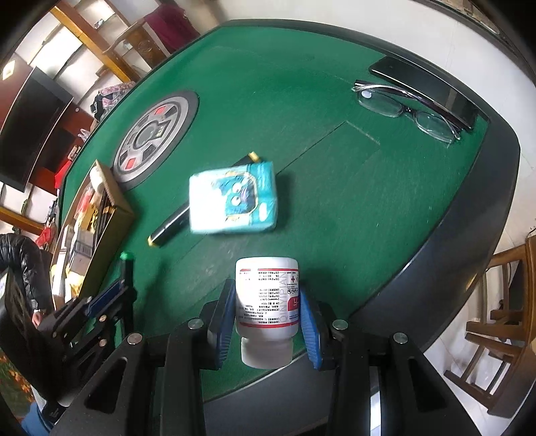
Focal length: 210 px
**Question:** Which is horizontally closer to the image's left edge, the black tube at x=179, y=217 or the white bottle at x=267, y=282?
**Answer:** the black tube

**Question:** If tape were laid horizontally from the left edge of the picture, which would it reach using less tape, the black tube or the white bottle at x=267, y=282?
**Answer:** the black tube

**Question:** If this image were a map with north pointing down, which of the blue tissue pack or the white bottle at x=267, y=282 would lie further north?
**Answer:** the white bottle

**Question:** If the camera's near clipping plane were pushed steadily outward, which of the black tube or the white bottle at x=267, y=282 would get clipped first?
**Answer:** the white bottle

